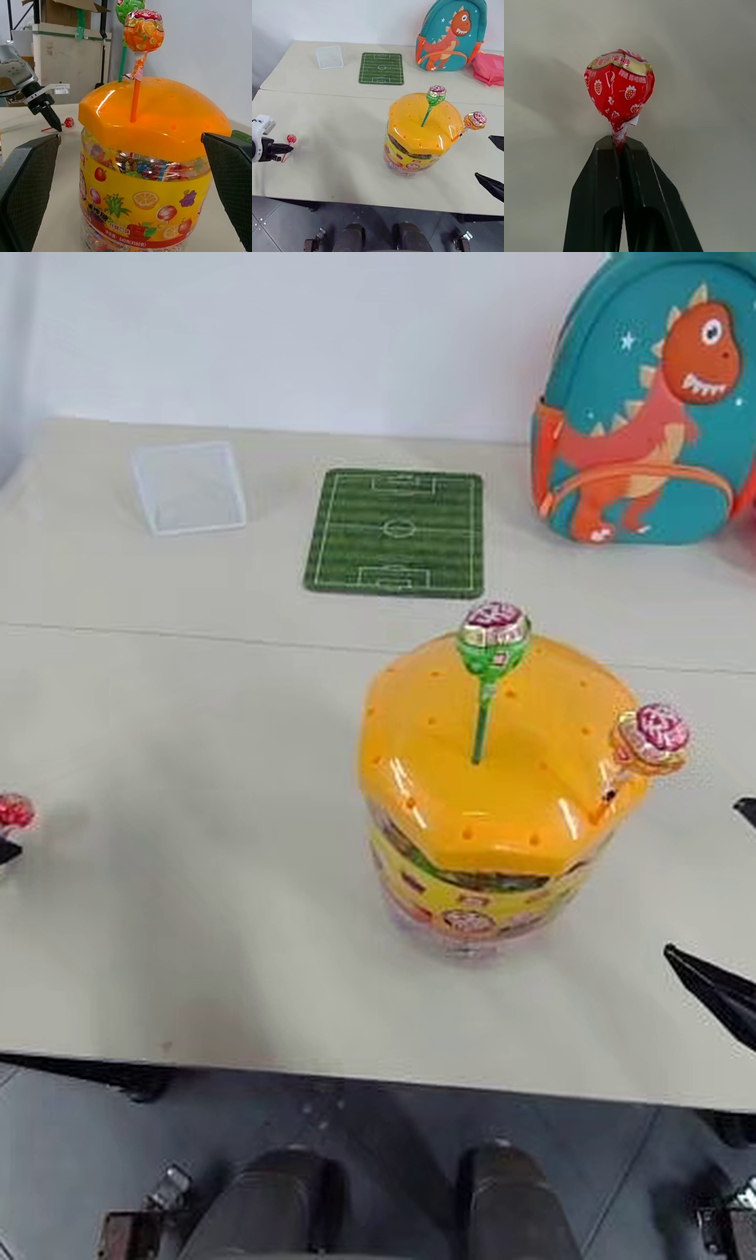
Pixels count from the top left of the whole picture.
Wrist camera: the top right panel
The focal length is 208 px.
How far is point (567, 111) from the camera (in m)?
0.103
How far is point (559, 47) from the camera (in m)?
0.100
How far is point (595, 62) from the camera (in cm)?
8.3
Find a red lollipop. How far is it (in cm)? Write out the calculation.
Pixel: (619, 84)
Edges: (596, 107), (654, 76)
Size in pixels = sqrt((654 - 596)**2 + (107 - 76)**2) = 66 px
Real size ~ 2.6 cm
Depth = focal length * real size / size in pixels = 208 * 2.6 / 66 = 8.2 cm
